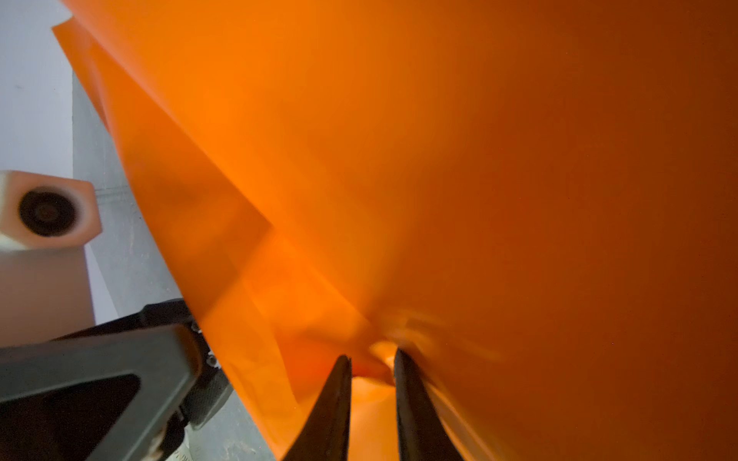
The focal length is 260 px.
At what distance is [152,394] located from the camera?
74mm

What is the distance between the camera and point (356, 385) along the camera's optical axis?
0.103m

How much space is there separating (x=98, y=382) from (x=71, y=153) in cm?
59.1

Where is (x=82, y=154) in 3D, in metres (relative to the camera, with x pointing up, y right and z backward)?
(0.096, -0.442, -0.394)

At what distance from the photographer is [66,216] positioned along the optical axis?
4.35 inches

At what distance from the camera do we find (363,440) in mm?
108

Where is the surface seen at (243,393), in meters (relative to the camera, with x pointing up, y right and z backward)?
(-0.078, -0.063, -0.126)

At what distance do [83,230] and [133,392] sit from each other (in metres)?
0.079

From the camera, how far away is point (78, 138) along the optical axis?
0.382 metres

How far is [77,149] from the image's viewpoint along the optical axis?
1.346 feet

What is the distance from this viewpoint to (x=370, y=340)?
10.7 centimetres

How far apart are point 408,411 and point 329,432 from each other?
2.1 cm

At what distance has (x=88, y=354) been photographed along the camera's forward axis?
76 millimetres

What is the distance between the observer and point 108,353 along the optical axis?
76mm

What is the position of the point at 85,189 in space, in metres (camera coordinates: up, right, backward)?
(0.013, -0.123, -0.111)
